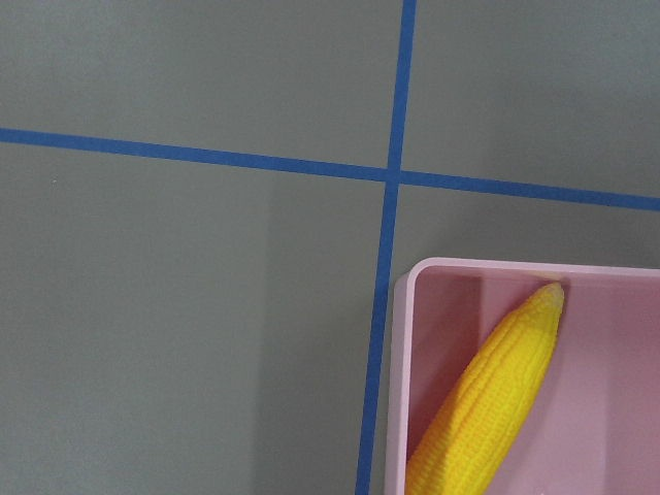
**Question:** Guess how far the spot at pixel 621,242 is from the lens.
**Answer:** 14.1 in

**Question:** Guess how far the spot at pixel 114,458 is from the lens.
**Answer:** 13.5 in

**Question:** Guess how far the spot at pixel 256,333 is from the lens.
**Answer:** 13.8 in

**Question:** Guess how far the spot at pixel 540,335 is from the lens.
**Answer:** 12.3 in

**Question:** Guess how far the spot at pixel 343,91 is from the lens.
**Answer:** 14.1 in

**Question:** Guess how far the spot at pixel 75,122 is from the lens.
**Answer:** 13.9 in

